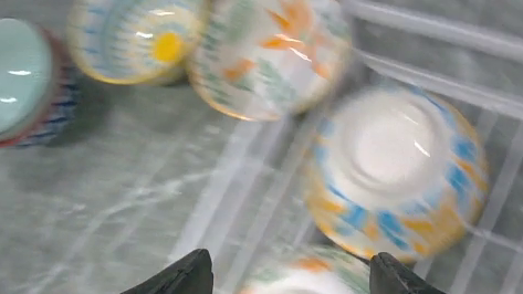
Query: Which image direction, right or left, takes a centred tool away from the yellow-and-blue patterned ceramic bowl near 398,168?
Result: left
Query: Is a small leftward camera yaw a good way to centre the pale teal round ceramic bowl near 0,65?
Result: yes
